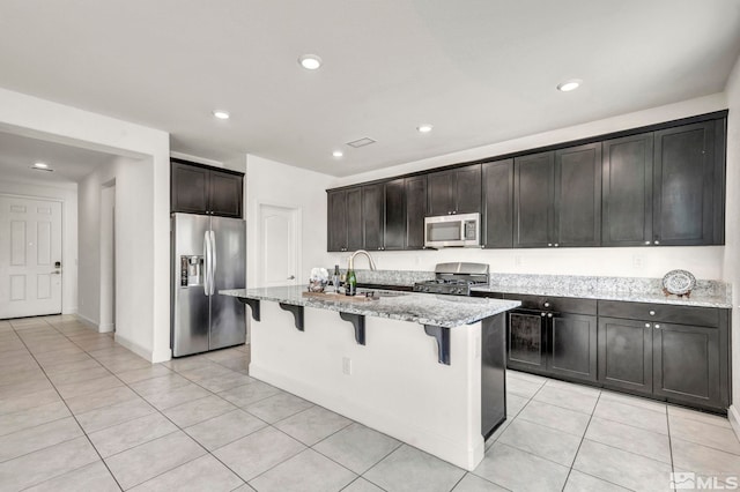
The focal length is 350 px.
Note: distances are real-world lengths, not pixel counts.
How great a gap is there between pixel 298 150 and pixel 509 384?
3.78m

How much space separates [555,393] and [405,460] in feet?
5.99

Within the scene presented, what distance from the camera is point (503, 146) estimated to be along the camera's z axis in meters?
4.38

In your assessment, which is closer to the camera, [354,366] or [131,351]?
[354,366]

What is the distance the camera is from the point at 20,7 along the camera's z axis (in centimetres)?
201

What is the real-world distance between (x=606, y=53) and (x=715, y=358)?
97.4 inches

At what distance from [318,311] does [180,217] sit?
2539 millimetres

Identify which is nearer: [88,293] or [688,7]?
[688,7]

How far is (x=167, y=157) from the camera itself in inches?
162

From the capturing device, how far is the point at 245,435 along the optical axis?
7.93ft

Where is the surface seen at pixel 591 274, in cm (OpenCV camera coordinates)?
(240, 31, 375)

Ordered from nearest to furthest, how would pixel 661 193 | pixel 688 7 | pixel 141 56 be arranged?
pixel 688 7, pixel 141 56, pixel 661 193

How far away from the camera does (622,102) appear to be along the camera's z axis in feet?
10.6

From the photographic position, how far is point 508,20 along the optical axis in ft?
6.88

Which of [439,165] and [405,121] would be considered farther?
[439,165]

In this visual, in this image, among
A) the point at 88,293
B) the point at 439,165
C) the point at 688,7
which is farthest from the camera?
the point at 88,293

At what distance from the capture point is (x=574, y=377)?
3350mm

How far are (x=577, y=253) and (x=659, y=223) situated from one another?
2.68 feet

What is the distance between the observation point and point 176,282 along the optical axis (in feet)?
14.0

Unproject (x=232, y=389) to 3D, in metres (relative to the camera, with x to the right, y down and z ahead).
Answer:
(-1.29, 1.36, 3.26)

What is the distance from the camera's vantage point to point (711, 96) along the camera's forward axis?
310cm

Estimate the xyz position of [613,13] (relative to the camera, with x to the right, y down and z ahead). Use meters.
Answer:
(1.43, -1.36, 2.03)

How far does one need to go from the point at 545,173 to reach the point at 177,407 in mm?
4251
